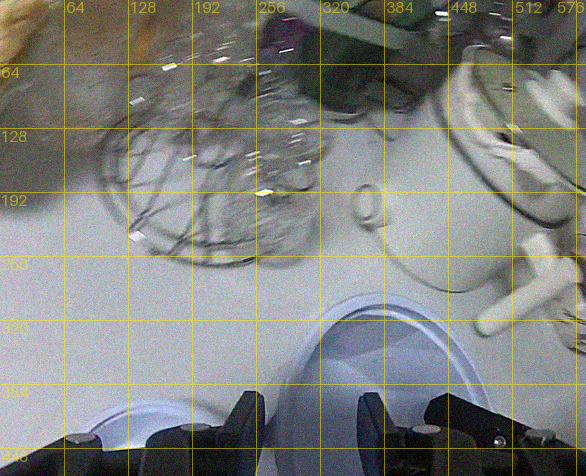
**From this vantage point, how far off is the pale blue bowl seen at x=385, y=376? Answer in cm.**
around 20.5 cm

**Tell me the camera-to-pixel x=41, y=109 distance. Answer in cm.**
around 36.3 cm

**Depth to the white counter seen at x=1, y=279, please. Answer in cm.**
around 30.8 cm

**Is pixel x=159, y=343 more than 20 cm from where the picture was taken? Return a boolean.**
true

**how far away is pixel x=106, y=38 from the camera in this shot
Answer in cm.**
around 33.9 cm

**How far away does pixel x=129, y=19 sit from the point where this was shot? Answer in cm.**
around 34.3 cm

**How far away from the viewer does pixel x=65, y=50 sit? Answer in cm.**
around 32.6 cm

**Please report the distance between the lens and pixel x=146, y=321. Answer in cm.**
around 34.4 cm

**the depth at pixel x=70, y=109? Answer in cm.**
around 36.5 cm

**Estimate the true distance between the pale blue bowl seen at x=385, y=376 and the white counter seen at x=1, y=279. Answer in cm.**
around 25.5 cm

